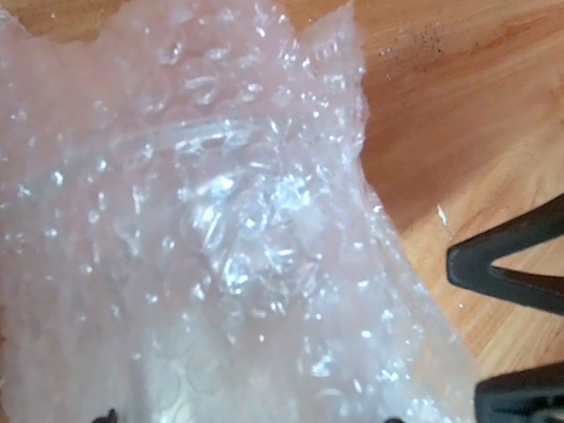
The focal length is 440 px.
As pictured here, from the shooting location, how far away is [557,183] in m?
0.333

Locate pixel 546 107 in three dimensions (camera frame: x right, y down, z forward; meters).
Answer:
(0.197, -0.074, 0.342)

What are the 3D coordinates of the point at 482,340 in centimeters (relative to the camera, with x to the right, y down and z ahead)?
(11.3, 6.8, 26.2)

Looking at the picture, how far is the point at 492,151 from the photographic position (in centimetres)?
29.5

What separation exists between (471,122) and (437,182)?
57mm

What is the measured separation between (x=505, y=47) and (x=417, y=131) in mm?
124

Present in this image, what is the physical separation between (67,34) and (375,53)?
0.164 metres

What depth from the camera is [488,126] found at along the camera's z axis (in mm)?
297

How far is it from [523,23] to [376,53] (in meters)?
0.166

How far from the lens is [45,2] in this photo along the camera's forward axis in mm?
159

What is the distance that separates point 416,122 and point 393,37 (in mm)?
49

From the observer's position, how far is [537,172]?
1.052ft

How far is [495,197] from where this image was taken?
0.951 feet

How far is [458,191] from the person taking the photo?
0.892ft

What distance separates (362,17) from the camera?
9.83 inches

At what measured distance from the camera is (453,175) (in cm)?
27.1

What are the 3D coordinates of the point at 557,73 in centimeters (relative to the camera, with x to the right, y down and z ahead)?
(21.7, -10.3, 35.9)
